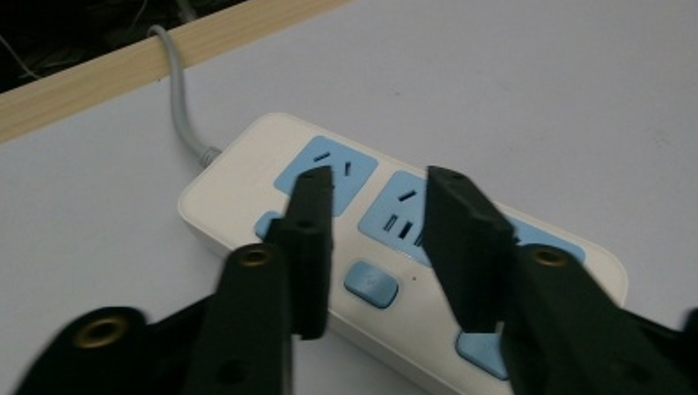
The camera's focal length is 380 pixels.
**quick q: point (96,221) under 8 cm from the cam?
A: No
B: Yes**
A

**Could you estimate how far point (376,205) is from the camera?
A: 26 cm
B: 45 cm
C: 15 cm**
C

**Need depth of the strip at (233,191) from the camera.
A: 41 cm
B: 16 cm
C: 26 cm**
B

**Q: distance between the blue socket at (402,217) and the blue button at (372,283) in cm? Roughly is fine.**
3 cm.

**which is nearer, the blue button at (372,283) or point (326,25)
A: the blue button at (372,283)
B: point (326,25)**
A

